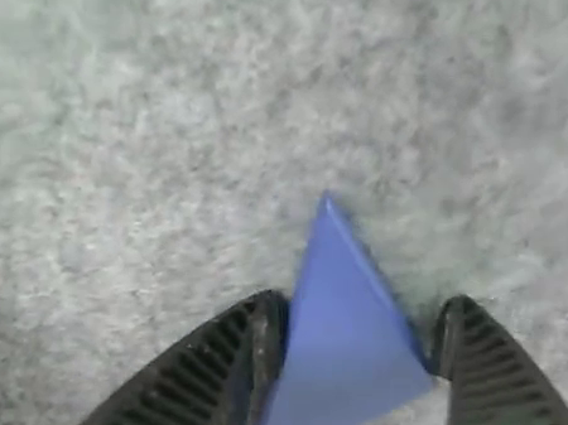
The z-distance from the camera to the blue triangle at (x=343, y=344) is 0.111 metres.
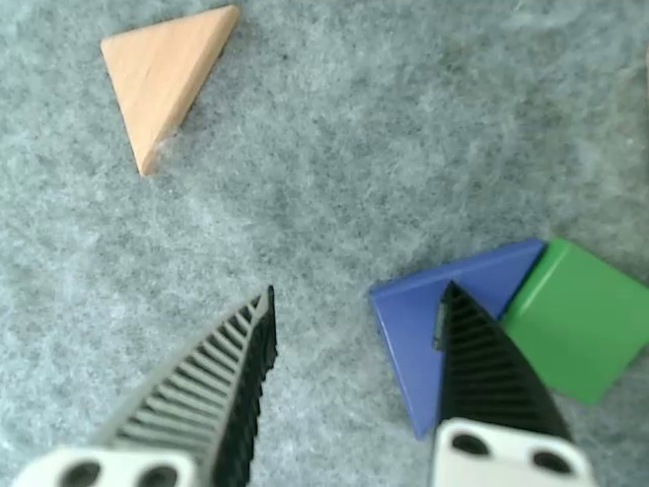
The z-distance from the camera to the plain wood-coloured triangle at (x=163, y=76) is 0.115 metres.
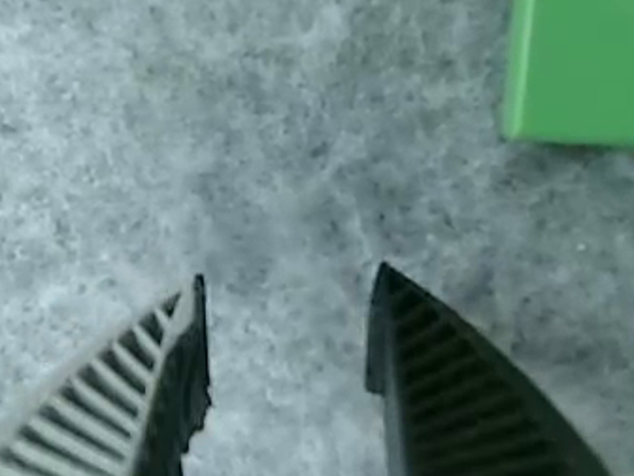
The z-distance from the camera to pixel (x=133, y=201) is 0.133 metres.
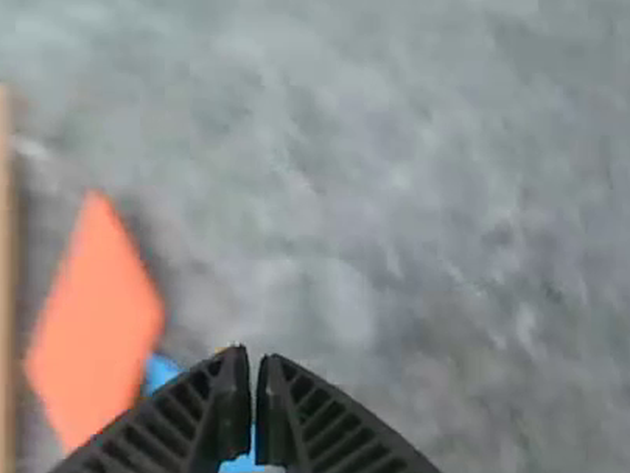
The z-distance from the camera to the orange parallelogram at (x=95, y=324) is 0.176 metres.
